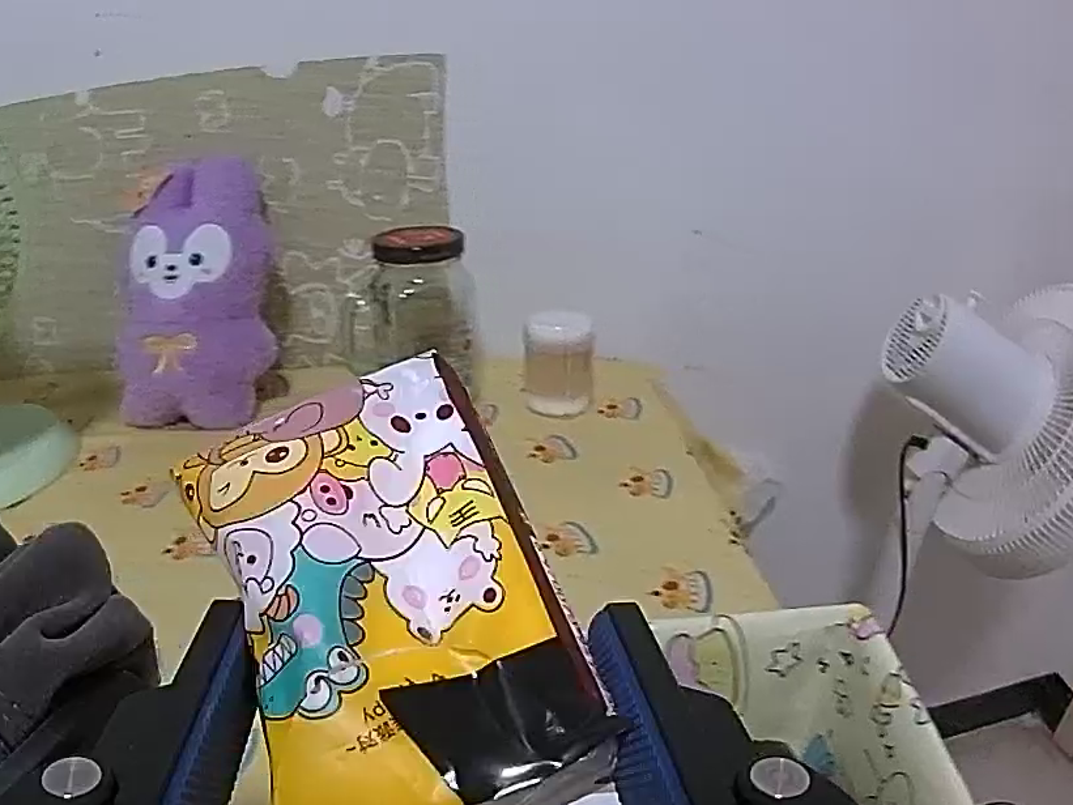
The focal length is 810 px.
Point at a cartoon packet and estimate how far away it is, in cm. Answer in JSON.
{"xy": [426, 684], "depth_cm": 9.8}
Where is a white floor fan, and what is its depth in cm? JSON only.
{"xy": [1043, 407], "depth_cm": 55.8}
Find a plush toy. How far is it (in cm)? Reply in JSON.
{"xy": [194, 341], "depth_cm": 61.7}
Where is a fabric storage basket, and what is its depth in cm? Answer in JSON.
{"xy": [810, 677], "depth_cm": 26.8}
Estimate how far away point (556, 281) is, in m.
0.720
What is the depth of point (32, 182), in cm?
66.2
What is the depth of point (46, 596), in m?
0.127
